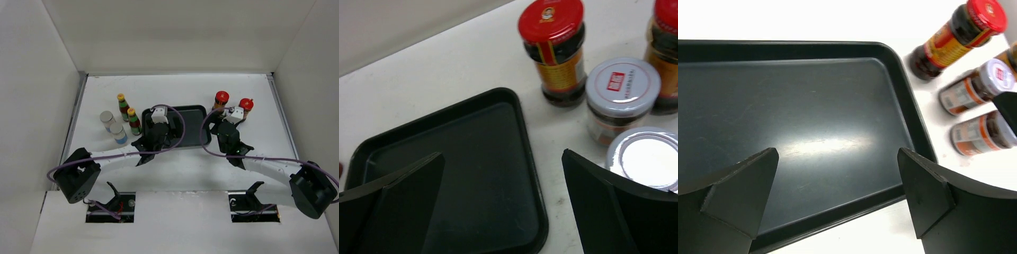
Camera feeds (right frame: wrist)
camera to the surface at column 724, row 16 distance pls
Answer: 10.9 inches
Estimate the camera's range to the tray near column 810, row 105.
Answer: 11.2 inches
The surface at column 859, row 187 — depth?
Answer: 10.7 inches
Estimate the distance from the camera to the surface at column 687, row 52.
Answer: 9.1 inches
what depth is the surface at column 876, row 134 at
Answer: 12.1 inches
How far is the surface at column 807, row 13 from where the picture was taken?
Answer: 13.0 inches
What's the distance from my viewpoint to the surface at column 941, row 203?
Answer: 3.3 inches
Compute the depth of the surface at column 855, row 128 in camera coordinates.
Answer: 11.7 inches
